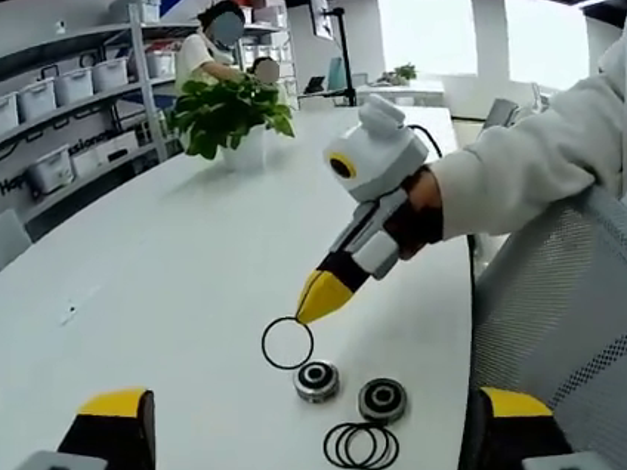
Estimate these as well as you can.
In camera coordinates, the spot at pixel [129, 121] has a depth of 247.1 centimeters.
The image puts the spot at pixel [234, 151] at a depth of 88.7 centimeters.
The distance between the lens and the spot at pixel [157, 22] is 206.0 centimeters.
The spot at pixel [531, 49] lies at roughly 368.1 centimeters from the camera.
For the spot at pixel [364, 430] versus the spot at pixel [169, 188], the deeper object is the spot at pixel [169, 188].
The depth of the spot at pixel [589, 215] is 20.8 centimeters.
